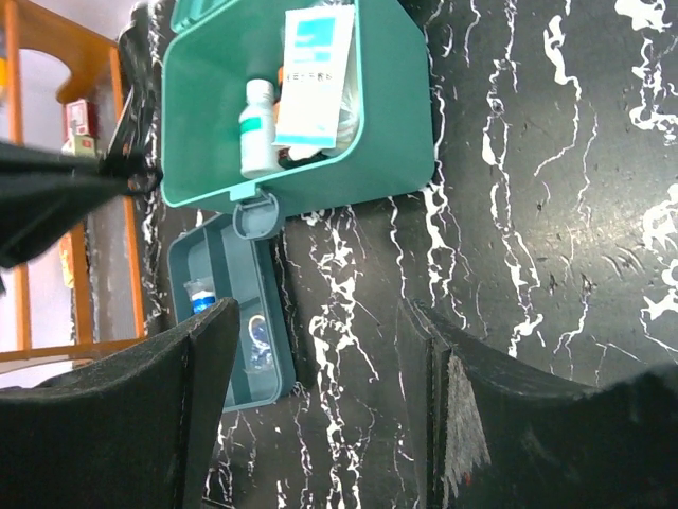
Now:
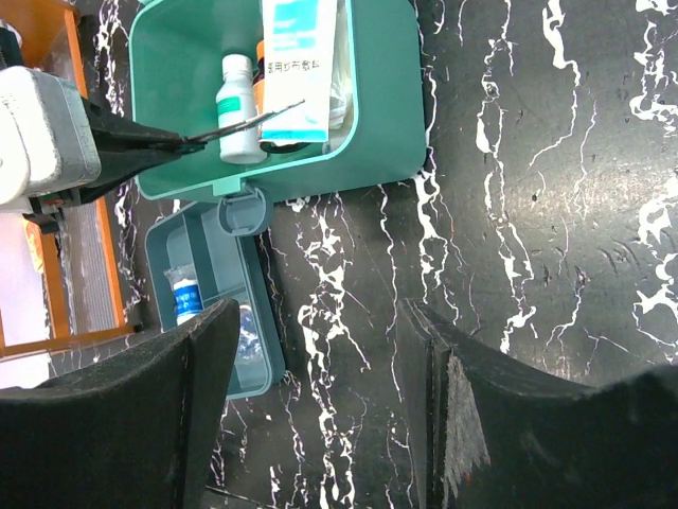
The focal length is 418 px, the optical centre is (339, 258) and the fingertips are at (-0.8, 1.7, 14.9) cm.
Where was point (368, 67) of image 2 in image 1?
[375, 78]
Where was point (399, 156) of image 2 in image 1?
[408, 167]
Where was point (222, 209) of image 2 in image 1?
[239, 215]
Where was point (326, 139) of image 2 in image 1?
[334, 145]
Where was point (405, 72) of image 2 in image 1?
[413, 90]
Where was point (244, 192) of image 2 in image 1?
[258, 197]
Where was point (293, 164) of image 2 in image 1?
[304, 169]
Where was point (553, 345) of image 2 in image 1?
[561, 353]
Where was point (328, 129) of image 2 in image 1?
[337, 138]
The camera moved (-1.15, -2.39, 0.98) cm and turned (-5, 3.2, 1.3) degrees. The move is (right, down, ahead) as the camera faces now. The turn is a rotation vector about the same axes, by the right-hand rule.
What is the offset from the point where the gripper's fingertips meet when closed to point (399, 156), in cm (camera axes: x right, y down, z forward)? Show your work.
Same point in image 1: (408, 167)
Lens distortion: small
With the camera's turn undone = (408, 167) rotated by (5, -3.2, -1.3) degrees = (383, 127)
Shift in y = 127 - 156 = -29 px
Pixels from centre = 127 - 258 = -131 px
Depth = (focal length * move down - pixels from centre * move ahead) / shift = (418 * (-2.39) - (-131) * 0.98) / (-29) = (-999.02 - (-128.38)) / (-29) = -870.64 / (-29) = 30.0 cm
Right of the camera = (x - centre x) * depth / focal length = (399 - 339) * 30.0 / 418 = 4.3 cm
Down from the camera = (y - centre y) * depth / focal length = (156 - 258) * 30.0 / 418 = -7.3 cm
Offset = (right, down, depth) - fingertips = (4.3, -7.3, 30.0) - (-0.8, 1.7, 14.9) = (5.1, -9.0, 15.1) cm
Between the fingers? no
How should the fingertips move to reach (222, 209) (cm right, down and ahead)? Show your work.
Same point in image 1: (239, 215)
Lens distortion: small
With the camera's turn undone = (239, 215) rotated by (5, -3.2, -1.3) degrees = (211, 179)
Shift in y = 179 - 209 = -30 px
Pixels from centre = 179 - 258 = -79 px
Depth = (focal length * move down - pixels from centre * move ahead) / shift = (418 * (-2.39) - (-79) * 0.98) / (-30) = (-999.02 - (-77.42)) / (-30) = -921.6 / (-30) = 30.7 cm
Right of the camera = (x - centre x) * depth / focal length = (222 - 339) * 30.7 / 418 = -8.6 cm
Down from the camera = (y - centre y) * depth / focal length = (209 - 258) * 30.7 / 418 = -3.6 cm
Offset = (right, down, depth) - fingertips = (-8.6, -3.6, 30.7) - (-0.8, 1.7, 14.9) = (-7.8, -5.3, 15.8) cm
Between the fingers? no
